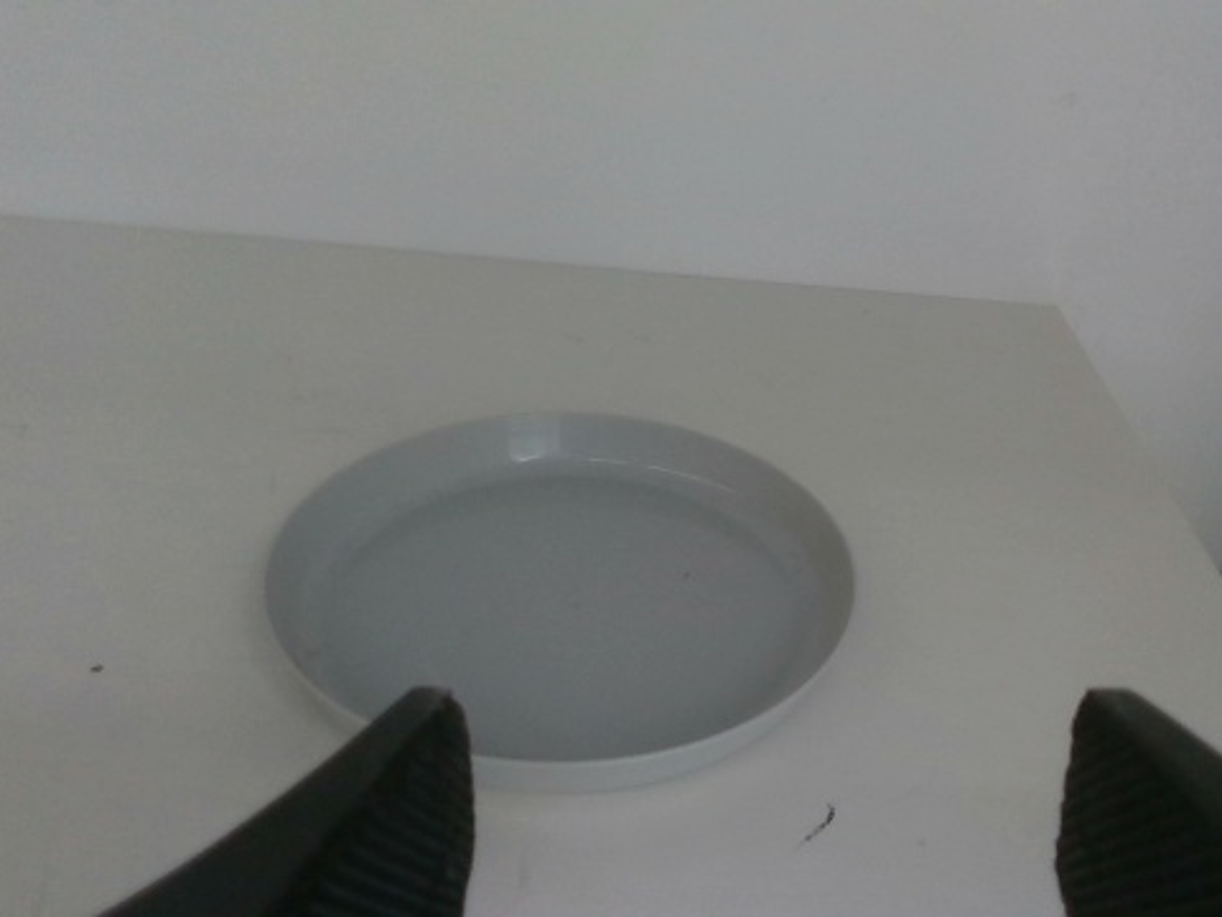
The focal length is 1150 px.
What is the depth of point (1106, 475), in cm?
49.6
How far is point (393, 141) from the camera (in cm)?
60.8
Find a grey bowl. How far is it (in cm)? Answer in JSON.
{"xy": [558, 592], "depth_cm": 39.2}
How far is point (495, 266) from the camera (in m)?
0.631
